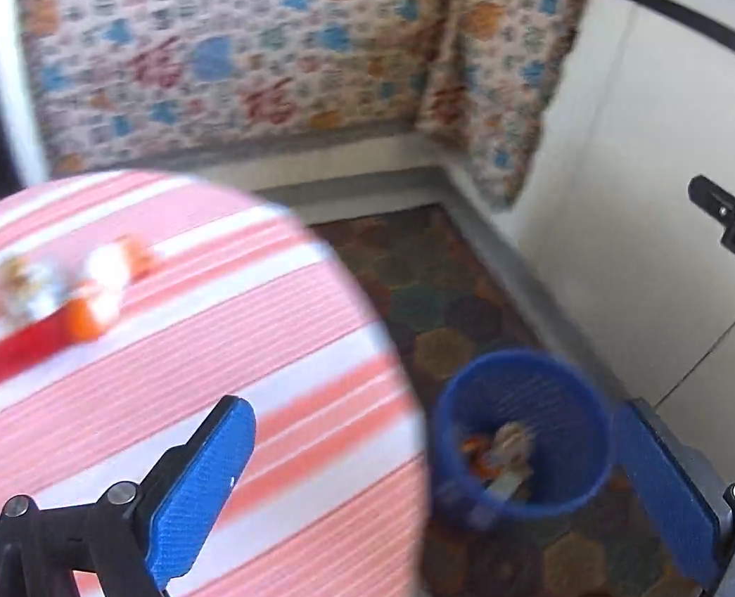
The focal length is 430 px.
farthest of the spot at pixel <330, 214> and the spot at pixel <385, 529>: spot at pixel <330, 214>
the spot at pixel <238, 458> camera distance (cm): 10
the spot at pixel <466, 324> camera depth (cm): 89
straight-line distance the spot at pixel <385, 529> to the spot at pixel <330, 214> (cm): 93
the spot at pixel <470, 101> camera depth (cm): 89
the spot at pixel <470, 101> to the spot at pixel <238, 458> dist (cm): 96
